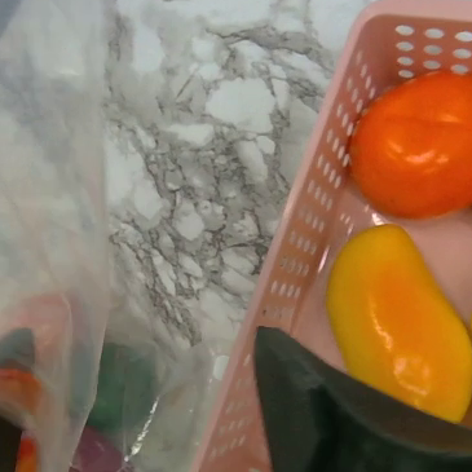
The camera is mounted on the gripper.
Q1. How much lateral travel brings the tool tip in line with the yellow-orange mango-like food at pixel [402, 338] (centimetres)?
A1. Close to 13.2cm to the right.

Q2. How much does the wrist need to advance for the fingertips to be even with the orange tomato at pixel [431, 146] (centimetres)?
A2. That'd be 13.8cm.

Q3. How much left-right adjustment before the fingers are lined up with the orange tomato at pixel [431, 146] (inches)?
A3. It's 5.8in to the right.

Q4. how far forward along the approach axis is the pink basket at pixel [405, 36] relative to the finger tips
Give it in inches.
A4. Around 7.3in forward.

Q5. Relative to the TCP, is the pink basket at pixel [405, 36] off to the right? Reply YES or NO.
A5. YES

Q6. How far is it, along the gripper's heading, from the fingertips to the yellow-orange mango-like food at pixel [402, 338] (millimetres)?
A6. Approximately 61mm.

